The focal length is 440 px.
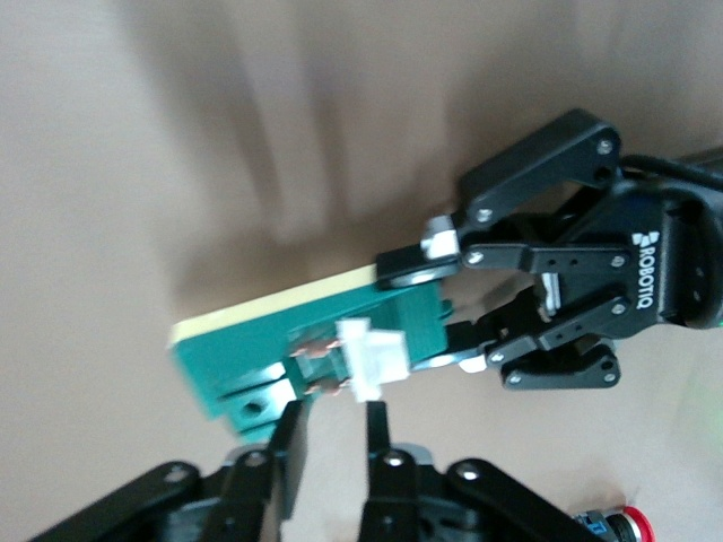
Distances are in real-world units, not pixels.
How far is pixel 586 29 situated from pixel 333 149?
11.5 cm

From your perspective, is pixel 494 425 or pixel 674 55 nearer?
pixel 674 55

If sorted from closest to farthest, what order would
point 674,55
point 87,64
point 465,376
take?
point 87,64 < point 674,55 < point 465,376

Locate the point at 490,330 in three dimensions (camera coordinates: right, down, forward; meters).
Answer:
(0.066, 0.030, 0.229)

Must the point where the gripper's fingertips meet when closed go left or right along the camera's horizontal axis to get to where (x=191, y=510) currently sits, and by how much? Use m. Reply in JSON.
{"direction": "left", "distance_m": 0.031}

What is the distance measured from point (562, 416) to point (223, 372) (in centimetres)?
25.7

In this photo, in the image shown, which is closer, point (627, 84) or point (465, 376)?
point (627, 84)

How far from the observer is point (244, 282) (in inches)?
7.88

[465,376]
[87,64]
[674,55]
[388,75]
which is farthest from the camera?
[465,376]

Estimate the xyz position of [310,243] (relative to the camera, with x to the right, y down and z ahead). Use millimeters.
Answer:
(-24, -13, 198)

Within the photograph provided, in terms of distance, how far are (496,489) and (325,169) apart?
132mm

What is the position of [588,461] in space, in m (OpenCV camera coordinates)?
(0.188, 0.159, 0.364)

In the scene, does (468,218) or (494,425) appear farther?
(494,425)

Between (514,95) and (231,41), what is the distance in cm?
11.6

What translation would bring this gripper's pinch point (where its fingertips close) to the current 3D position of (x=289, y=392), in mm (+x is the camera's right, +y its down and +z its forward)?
(-20, -11, 15)

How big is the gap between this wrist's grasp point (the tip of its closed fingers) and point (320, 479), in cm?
15.0

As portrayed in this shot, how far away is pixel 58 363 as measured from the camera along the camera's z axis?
7.85 inches

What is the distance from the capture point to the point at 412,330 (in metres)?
0.203

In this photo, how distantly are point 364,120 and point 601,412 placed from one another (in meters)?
0.290

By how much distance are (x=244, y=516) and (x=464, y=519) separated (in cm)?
5.1

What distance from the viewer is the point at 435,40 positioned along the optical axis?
16.6cm

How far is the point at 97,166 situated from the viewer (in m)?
0.161

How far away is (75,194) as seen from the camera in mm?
164

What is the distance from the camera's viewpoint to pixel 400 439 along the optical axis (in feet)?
0.942

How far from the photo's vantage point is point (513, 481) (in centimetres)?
10.7

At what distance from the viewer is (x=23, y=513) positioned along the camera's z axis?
243 mm

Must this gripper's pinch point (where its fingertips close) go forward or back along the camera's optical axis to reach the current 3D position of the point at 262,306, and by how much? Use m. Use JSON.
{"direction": "forward", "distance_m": 0.036}
